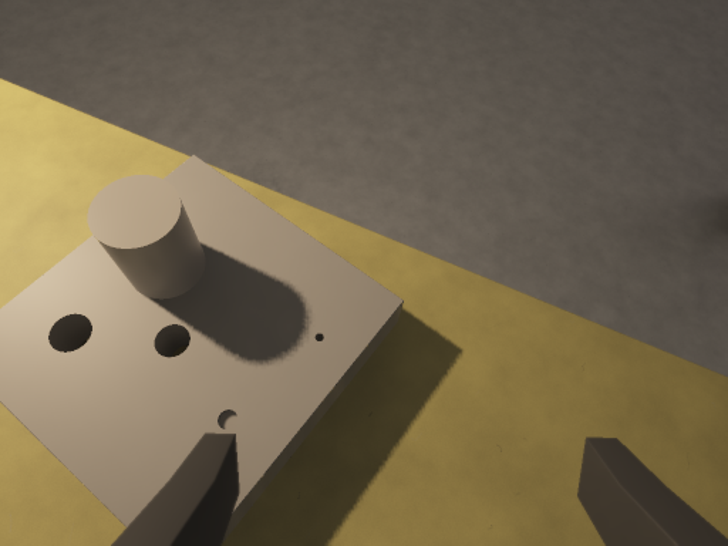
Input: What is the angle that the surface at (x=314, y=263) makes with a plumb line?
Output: 90°.
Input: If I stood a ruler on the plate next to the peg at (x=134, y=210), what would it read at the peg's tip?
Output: 7 centimetres.
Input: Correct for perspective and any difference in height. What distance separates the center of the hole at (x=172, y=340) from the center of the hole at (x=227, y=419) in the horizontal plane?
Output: 7 centimetres.
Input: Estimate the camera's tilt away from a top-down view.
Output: 28°.
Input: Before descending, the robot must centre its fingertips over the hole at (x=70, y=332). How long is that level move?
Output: 22 centimetres.
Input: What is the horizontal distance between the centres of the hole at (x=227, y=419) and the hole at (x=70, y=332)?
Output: 12 centimetres.
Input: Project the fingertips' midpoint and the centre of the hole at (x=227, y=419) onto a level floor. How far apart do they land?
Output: 10 centimetres.
